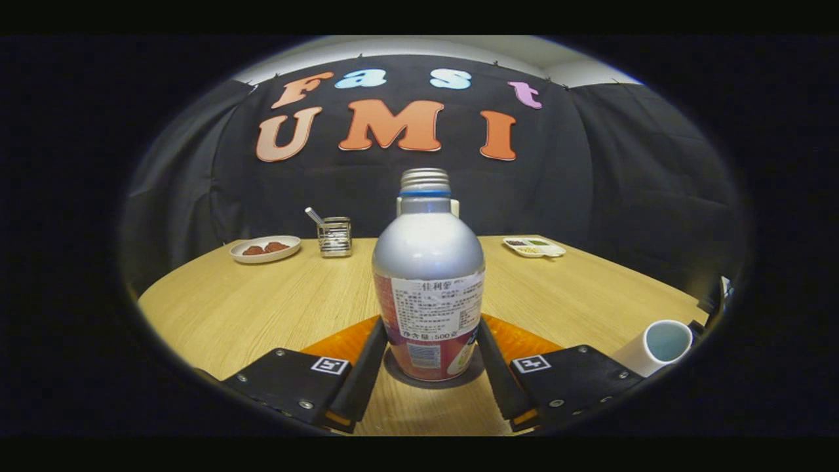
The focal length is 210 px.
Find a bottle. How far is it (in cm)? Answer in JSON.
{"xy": [429, 266], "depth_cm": 9.9}
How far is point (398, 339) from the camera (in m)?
0.118
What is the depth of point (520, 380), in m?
0.060
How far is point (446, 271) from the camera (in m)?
0.099
